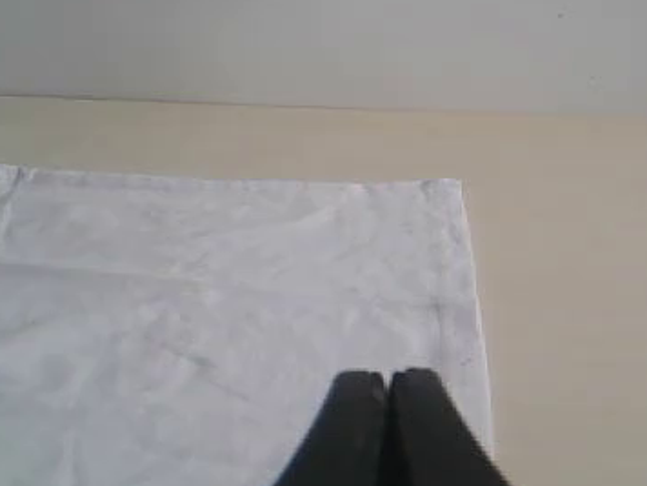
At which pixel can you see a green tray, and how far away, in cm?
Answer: I can't spot any green tray.
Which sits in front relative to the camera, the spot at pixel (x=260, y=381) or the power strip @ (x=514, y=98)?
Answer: I'd need a view that shows the power strip, and this one doesn't.
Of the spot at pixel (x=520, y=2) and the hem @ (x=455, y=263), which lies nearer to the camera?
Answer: the hem @ (x=455, y=263)
